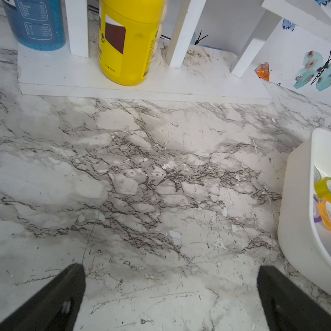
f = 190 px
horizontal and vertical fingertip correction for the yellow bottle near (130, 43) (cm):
left 4.9, up 11.3
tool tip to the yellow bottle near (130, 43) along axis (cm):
20.0
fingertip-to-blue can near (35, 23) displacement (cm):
left 16.3, up 13.4, forward 21.2
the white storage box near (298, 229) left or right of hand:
right
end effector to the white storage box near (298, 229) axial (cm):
10.5
